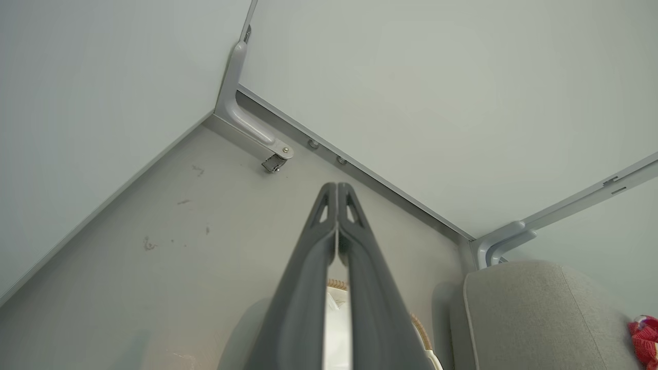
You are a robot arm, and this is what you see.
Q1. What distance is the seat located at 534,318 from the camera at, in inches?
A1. The seat located at 534,318 sits about 18.5 in away.

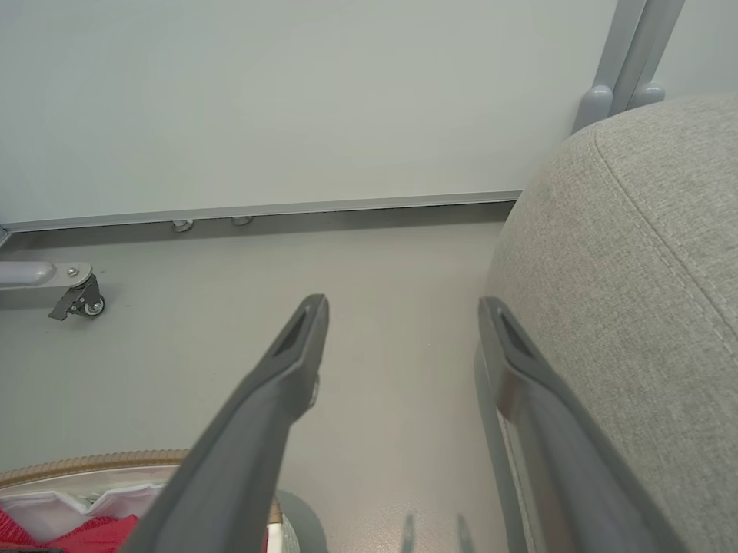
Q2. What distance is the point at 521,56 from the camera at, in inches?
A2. The point at 521,56 sits about 17.3 in away.

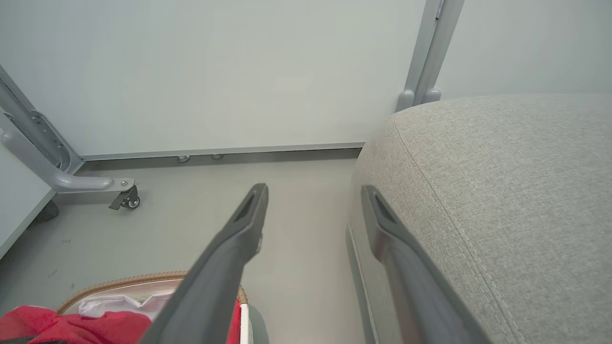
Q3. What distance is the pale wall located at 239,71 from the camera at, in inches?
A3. The pale wall located at 239,71 sits about 21.2 in away.

